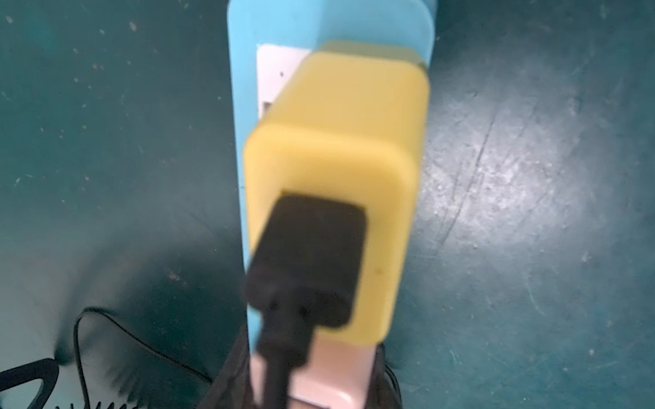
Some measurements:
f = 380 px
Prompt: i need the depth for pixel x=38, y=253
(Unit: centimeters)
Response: 21.8 cm.

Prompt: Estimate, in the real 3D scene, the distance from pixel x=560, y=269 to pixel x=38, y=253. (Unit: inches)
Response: 10.5 in.

